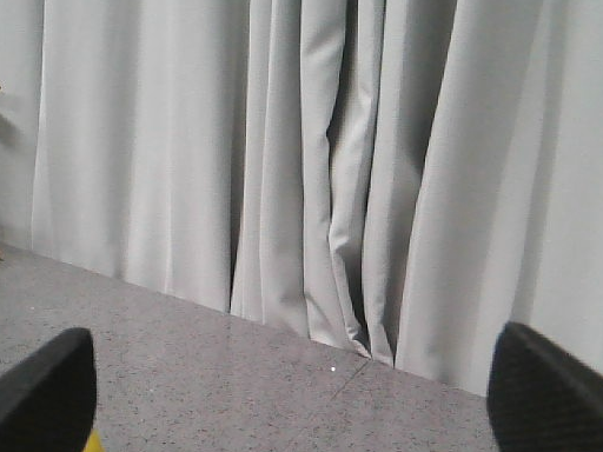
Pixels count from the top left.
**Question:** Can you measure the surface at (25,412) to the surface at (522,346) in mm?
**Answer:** Approx. 82 millimetres

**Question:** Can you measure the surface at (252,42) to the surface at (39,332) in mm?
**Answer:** Approx. 412 millimetres

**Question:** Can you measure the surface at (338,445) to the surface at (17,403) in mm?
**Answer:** Approx. 465 millimetres

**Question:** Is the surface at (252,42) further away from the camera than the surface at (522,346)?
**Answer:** Yep

